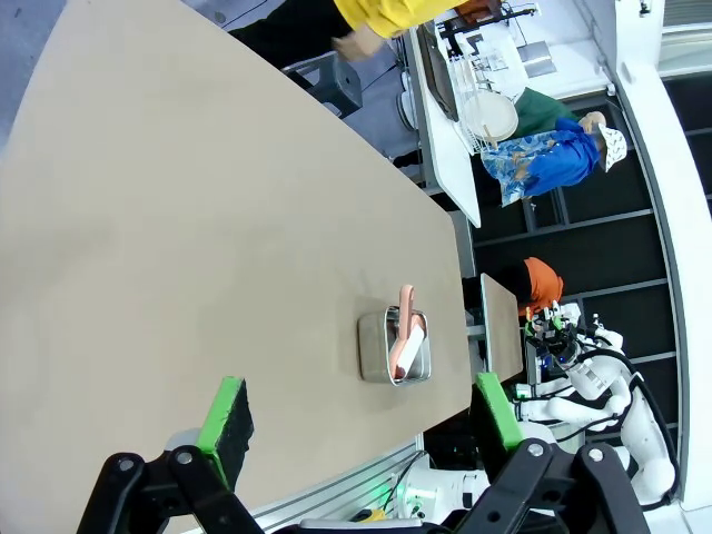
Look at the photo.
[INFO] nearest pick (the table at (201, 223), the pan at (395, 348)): the table
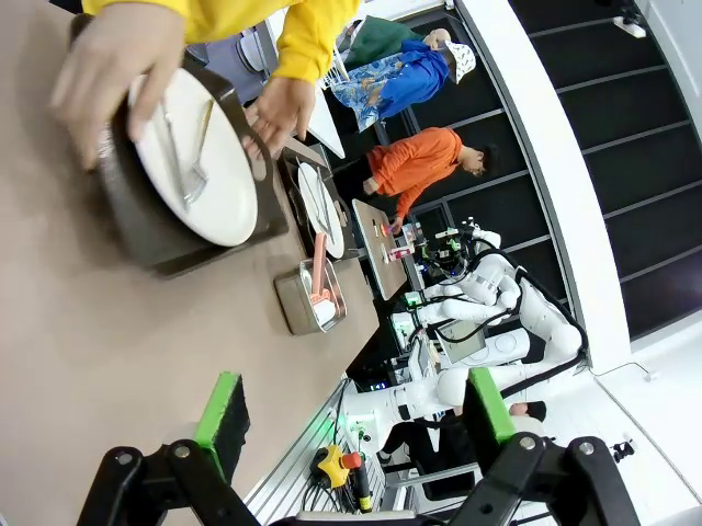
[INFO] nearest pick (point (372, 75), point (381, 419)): point (381, 419)
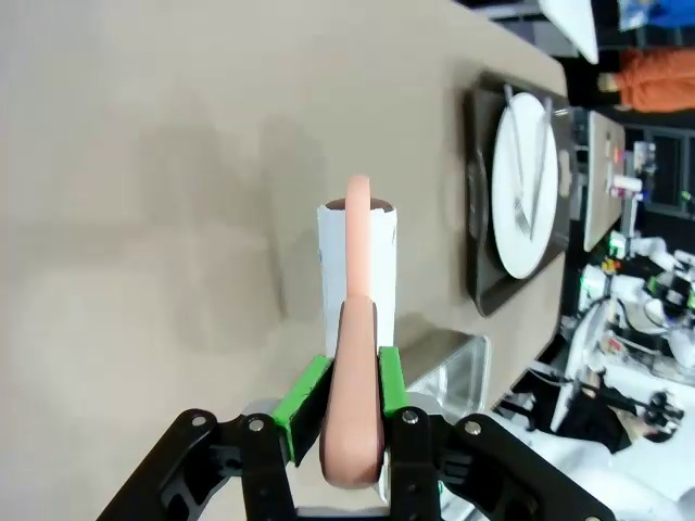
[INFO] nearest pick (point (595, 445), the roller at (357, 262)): the roller at (357, 262)
